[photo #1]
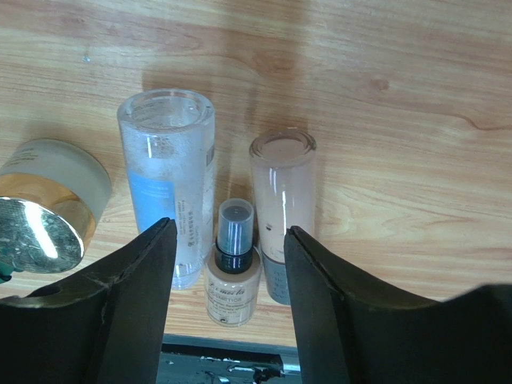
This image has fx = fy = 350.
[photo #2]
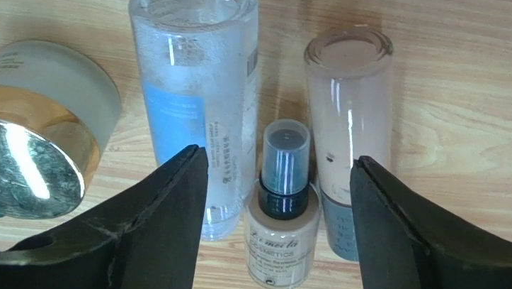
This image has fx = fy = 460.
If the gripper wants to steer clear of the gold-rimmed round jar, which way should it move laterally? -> Right
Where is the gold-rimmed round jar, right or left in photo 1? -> Left
